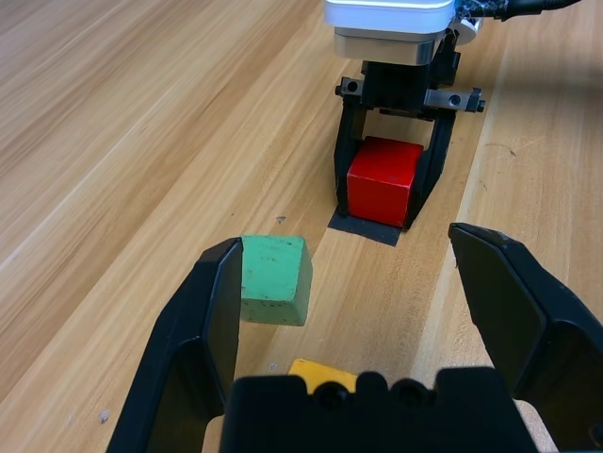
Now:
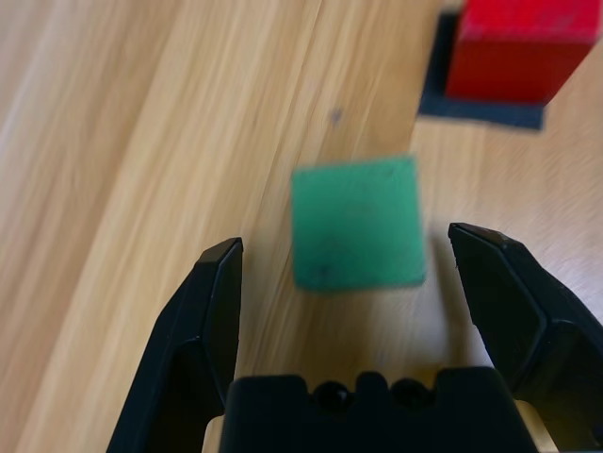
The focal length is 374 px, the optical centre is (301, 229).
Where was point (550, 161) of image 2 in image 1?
[397, 263]
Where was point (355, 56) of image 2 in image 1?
[300, 188]
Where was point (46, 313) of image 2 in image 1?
[58, 311]
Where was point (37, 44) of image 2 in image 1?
[110, 148]
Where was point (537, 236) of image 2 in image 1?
[381, 304]
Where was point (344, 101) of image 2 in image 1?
[288, 212]
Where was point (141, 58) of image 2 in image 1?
[173, 167]
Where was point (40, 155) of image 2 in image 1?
[89, 211]
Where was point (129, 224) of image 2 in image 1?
[135, 262]
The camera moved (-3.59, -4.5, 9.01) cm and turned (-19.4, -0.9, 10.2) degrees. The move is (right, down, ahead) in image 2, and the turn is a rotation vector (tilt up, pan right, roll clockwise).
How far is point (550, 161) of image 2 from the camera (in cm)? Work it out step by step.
In image 1: (397, 263)
Lens distortion: small
Without the rotation = (397, 263) rotated by (19.4, 0.9, -10.2) degrees = (400, 116)
Parallax in x = 400 - 550 = -150 px
Pixels from centre = 400 - 301 = 99 px
Depth = (focal length * move right - pixels from centre * move ahead) / parallax = (374 * (-3.59) - 99 * 9.01) / (-150) = (-1342.66 - 891.99) / (-150) = -2234.65 / (-150) = 14.9 cm
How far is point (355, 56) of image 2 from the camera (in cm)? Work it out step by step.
In image 1: (300, 188)
Lens distortion: small
Without the rotation = (300, 188) rotated by (19.4, 0.9, -10.2) degrees = (286, 51)
Parallax in x = 286 - 355 = -69 px
Pixels from centre = 286 - 301 = -15 px
Depth = (focal length * move right - pixels from centre * move ahead) / parallax = (374 * (-3.59) - (-15) * 9.01) / (-69) = (-1342.66 - (-135.15)) / (-69) = -1207.51 / (-69) = 17.5 cm
